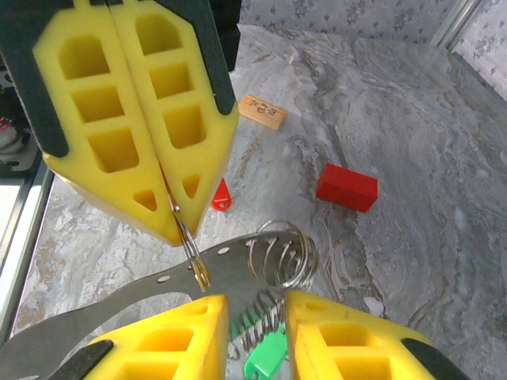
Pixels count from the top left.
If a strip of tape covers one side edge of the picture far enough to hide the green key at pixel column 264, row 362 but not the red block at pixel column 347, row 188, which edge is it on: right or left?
left

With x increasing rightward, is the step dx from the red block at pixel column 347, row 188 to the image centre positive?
no

